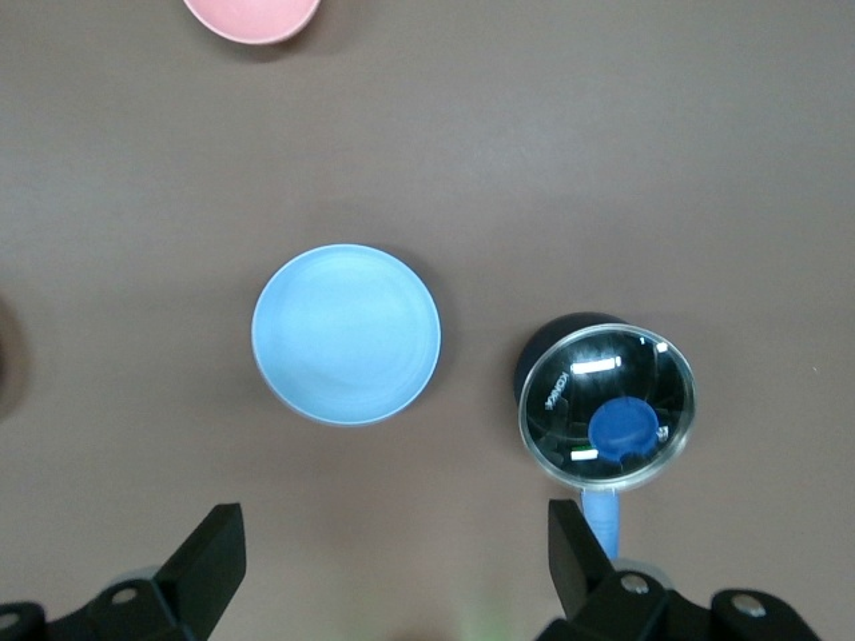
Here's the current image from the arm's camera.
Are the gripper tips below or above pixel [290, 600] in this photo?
Above.
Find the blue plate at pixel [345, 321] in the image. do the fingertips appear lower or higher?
Lower.
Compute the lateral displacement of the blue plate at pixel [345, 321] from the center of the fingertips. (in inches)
Left by 3.1 in.
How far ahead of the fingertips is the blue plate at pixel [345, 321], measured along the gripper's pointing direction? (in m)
0.410 m.
